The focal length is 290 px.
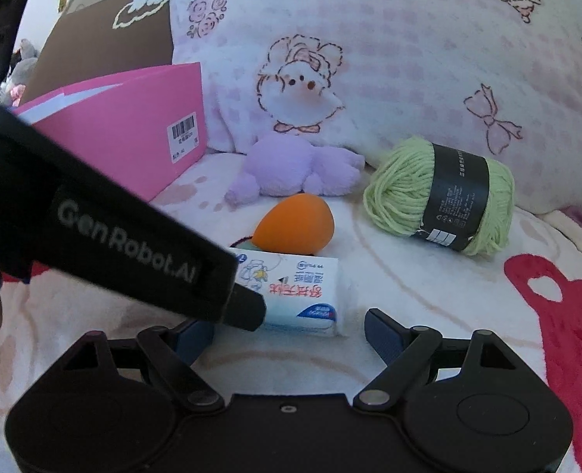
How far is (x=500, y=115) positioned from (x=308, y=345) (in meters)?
0.289

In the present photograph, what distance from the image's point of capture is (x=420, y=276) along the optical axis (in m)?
0.177

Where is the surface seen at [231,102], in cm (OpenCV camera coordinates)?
(-6.4, -14.6, 28.7)

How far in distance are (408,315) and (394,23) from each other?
30.1 centimetres

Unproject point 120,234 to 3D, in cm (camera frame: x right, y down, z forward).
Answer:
(-3.2, -0.1, 4.8)

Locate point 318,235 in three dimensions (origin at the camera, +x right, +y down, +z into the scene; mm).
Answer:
(17, -1, 178)

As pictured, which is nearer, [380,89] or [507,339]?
[507,339]

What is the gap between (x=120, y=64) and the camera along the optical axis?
394 mm

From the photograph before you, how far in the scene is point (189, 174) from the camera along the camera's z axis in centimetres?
27.9

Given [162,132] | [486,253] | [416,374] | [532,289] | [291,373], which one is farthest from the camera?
[162,132]

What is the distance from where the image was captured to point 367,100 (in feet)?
0.863

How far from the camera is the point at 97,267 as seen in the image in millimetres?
46

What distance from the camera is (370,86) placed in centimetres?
26.1

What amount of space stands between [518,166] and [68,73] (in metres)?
0.796

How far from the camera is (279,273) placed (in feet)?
0.513

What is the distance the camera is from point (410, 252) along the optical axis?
0.640ft

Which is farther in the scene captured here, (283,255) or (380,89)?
(380,89)

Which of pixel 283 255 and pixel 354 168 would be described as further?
pixel 354 168

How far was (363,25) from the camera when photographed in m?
0.255

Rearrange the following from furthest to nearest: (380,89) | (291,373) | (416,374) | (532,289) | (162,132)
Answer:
(380,89) → (162,132) → (532,289) → (291,373) → (416,374)

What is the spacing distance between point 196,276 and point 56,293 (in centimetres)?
16.8

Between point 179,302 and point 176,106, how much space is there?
0.238m

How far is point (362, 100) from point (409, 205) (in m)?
0.144
